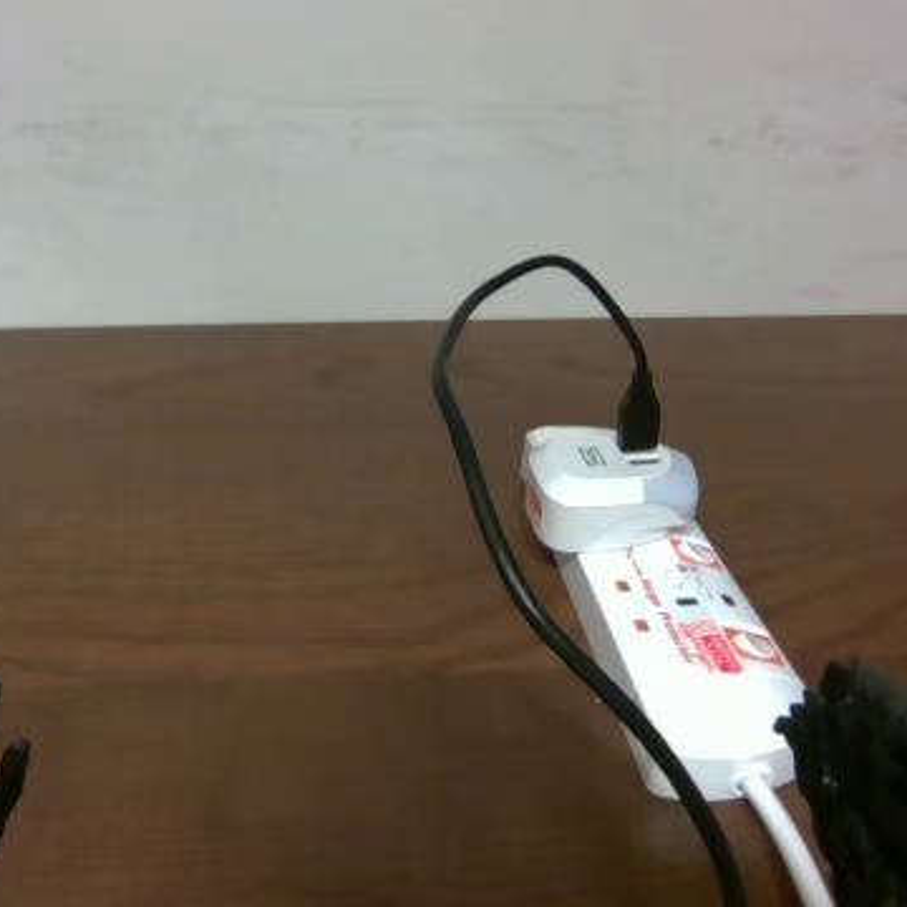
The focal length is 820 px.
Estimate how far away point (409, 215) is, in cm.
57.9
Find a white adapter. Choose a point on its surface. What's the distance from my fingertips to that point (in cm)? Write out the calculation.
Where the fingertips would meet: pixel (376, 749), depth ≈ 9.5 cm
White adapter: pixel (684, 646), depth ≈ 29.7 cm
Ahead = object depth - fingertip depth = 29.7 - 9.5 = 20.2 cm
Right of the fingertips ≈ 11.2 cm
Down from the fingertips ≈ 3.7 cm
Distance = sqrt(ahead^2 + right^2 + down^2) = sqrt(20.2^2 + 11.2^2 + 3.7^2) = 23.4 cm
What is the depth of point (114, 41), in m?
0.51
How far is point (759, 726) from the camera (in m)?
0.27
